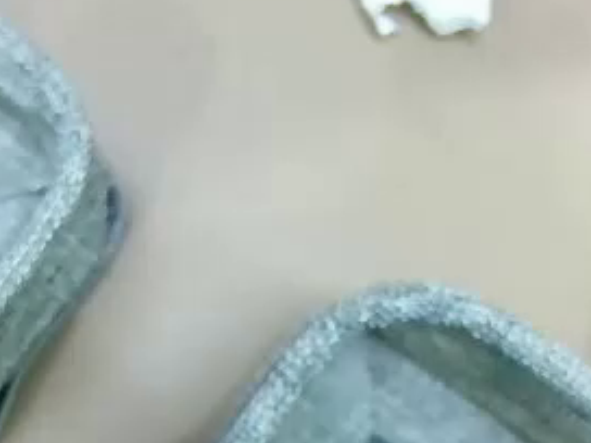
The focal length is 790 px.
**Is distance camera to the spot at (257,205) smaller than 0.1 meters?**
No

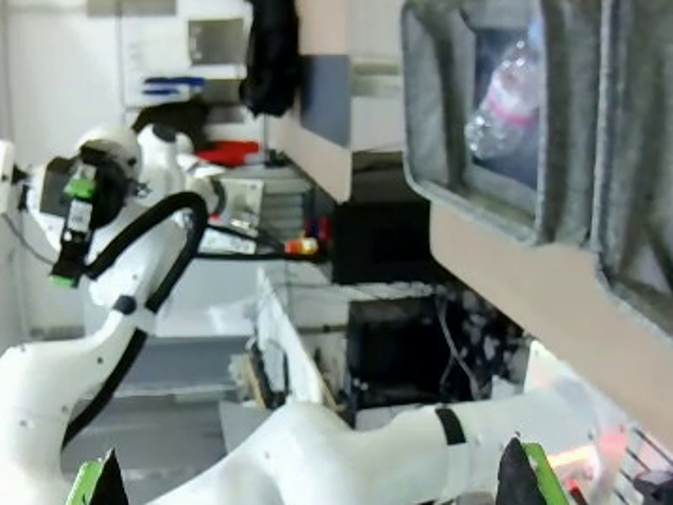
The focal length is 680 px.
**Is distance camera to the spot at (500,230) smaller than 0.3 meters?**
No

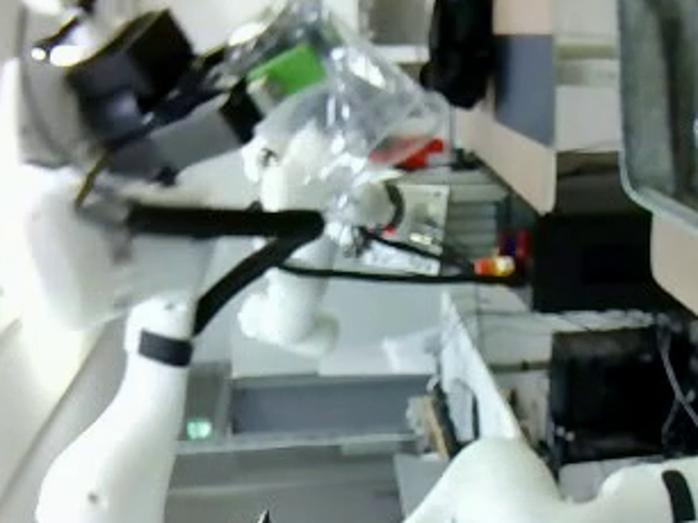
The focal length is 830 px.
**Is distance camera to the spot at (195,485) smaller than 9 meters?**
Yes

